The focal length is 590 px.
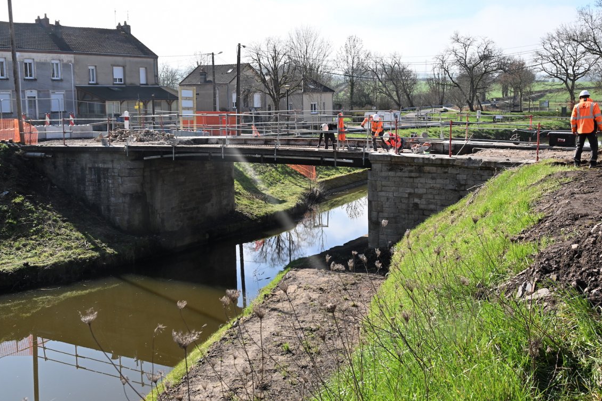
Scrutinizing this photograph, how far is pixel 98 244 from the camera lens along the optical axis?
2015cm

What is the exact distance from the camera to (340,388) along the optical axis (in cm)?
496

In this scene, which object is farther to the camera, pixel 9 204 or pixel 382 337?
pixel 9 204

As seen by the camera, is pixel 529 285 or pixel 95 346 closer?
pixel 529 285

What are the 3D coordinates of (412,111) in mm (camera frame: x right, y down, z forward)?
(10638, -8478, 55435)

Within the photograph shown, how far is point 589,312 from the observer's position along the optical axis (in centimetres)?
454

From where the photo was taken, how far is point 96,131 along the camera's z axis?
1424 inches

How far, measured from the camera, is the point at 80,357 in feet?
39.7

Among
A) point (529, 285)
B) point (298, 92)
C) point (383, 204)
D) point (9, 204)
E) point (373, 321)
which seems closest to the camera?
point (529, 285)

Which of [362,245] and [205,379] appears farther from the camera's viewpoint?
[362,245]

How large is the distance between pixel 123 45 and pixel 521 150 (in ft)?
126

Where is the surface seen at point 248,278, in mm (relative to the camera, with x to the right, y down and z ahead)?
(-1698, 2538, 19090)

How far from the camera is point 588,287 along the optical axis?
4.87 meters

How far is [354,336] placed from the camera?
27.4 feet

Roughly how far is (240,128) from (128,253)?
5.99 m

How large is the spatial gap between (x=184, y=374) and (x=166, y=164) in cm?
1536

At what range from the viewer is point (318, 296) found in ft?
42.4

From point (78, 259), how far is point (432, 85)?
2180 inches

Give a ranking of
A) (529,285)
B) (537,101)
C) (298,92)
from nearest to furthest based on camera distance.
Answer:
1. (529,285)
2. (298,92)
3. (537,101)

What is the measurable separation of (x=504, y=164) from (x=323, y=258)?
589cm

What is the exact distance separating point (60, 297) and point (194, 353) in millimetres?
7334

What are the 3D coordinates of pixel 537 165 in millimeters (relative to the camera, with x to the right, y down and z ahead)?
(5427, -809, 13335)

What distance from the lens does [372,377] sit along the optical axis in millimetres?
4953
